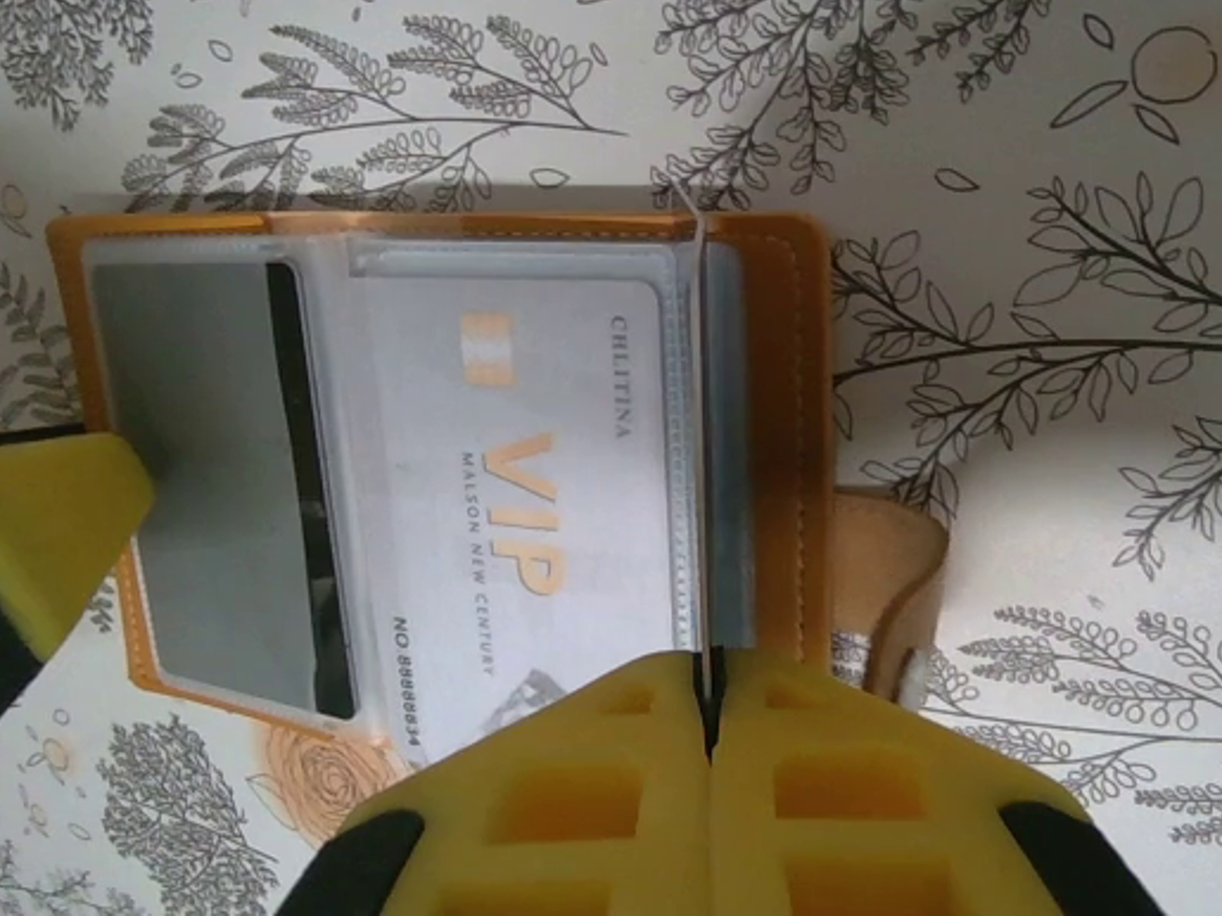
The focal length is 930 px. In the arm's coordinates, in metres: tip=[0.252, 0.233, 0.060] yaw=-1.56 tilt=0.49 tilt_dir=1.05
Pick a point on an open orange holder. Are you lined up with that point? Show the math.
Open orange holder: at (777, 395)
Going straight down, the gripper lands at: (832, 540)
Error right in the image ≈ -0.008 m
Error up in the image ≈ 0.021 m
Image right, in the arm's axes = (cos(yaw), sin(yaw)) = (cos(-1.56), sin(-1.56)) = (0.011, -1.000)
Image up, in the arm's axes = (-sin(yaw), cos(yaw)) = (1.000, 0.011)
Move = error right · image right + error up · image up = -0.008 · (0.011, -1.000) + 0.021 · (1.000, 0.011) = (0.021, 0.008) m
New position = tip + move = (0.252, 0.233) + (0.021, 0.008) = (0.273, 0.241) m
Distance to move = √(0.021² + 0.008²) = 0.022 m
Lined up (within 0.02 m)? 0.022 ≥ 0.02, so no
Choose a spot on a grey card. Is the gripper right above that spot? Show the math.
Grey card: at (193, 418)
Going straight down, the gripper lands at: (832, 540)
Error right in the image ≈ -0.120 m
Error up in the image ≈ 0.009 m
Image right, in the arm's axes = (cos(yaw), sin(yaw)) = (cos(-1.56), sin(-1.56)) = (0.011, -1.000)
Image up, in the arm's axes = (-sin(yaw), cos(yaw)) = (1.000, 0.011)
Move = error right · image right + error up · image up = -0.120 · (0.011, -1.000) + 0.009 · (1.000, 0.011) = (0.008, 0.120) m
New position = tip + move = (0.252, 0.233) + (0.008, 0.120) = (0.260, 0.353) m
Distance to move = √(0.008² + 0.120²) = 0.120 m
Lined up (within 0.02 m)? 0.120 ≥ 0.02, so no
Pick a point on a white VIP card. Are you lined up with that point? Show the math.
White VIP card: at (525, 490)
Going straight down, the gripper lands at: (832, 540)
Error right in the image ≈ -0.047 m
Error up in the image ≈ 0.005 m
Image right, in the arm's axes = (cos(yaw), sin(yaw)) = (cos(-1.56), sin(-1.56)) = (0.011, -1.000)
Image up, in the arm's axes = (-sin(yaw), cos(yaw)) = (1.000, 0.011)
Move = error right · image right + error up · image up = -0.047 · (0.011, -1.000) + 0.005 · (1.000, 0.011) = (0.004, 0.047) m
New position = tip + move = (0.252, 0.233) + (0.004, 0.047) = (0.256, 0.280) m
Distance to move = √(0.004² + 0.047²) = 0.047 m
Lined up (within 0.02 m)? 0.047 ≥ 0.02, so no
